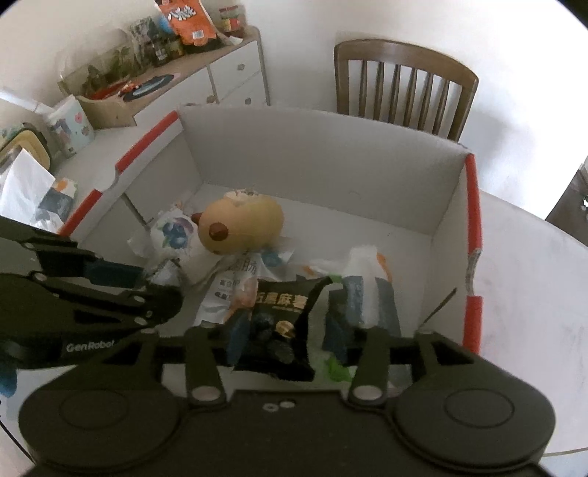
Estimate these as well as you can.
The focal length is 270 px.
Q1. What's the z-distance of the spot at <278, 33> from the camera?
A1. 72.6 cm

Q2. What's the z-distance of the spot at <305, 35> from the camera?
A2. 70.5 cm

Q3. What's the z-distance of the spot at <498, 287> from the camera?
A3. 21.1 cm

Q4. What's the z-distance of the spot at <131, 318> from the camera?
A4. 11.8 cm

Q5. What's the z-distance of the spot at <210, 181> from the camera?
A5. 31.2 cm

